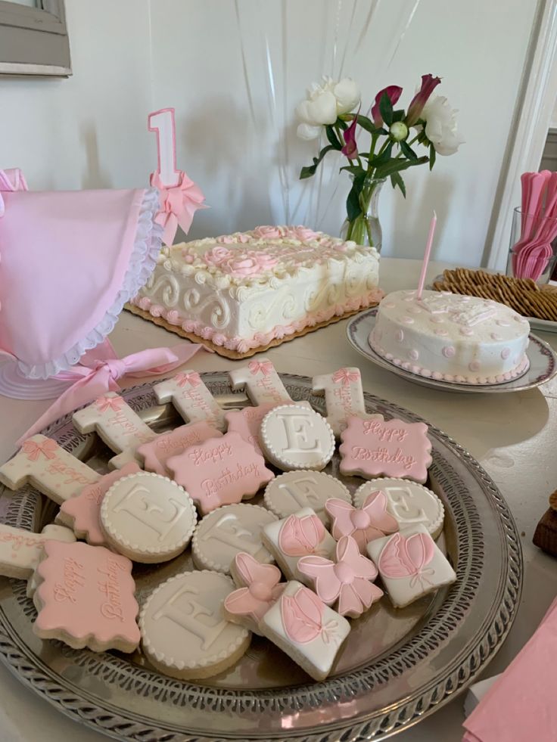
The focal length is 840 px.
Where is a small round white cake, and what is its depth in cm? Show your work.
Pixel: (452, 336)
Endpoints: (376, 324), (524, 349)
Size in pixels = √((524 − 376)² + (349 − 324)²) = 150 px
Real size ≈ 15.7 cm
Distance from the camera = focal length × real size / size in pixels = 840 × 15.7 / 150 = 87.9 cm
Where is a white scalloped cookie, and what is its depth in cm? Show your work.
Pixel: (191, 626)
Endpoints: (183, 572), (199, 678)
Size in pixels = √((199 − 183)² + (678 − 572)²) = 107 px
Real size ≈ 7.5 cm
Distance from the camera = focal length × real size / size in pixels = 840 × 7.5 / 107 = 58.9 cm
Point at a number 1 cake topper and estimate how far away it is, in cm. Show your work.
Pixel: (172, 179)
Endpoints: (160, 110), (171, 244)
Size in pixels = √((171 − 160)² + (244 − 110)²) = 134 px
Real size ≈ 16.8 cm
Distance from the camera = focal length × real size / size in pixels = 840 × 16.8 / 134 = 105.3 cm
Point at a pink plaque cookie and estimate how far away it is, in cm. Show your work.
Pixel: (86, 597)
Endpoints: (45, 543), (129, 651)
Size in pixels = √((129 − 45)² + (651 − 543)²) = 137 px
Real size ≈ 9.7 cm
Distance from the camera = focal length × real size / size in pixels = 840 × 9.7 / 137 = 59.5 cm
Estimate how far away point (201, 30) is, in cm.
136.0
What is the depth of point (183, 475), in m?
0.697
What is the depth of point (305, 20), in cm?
130.2
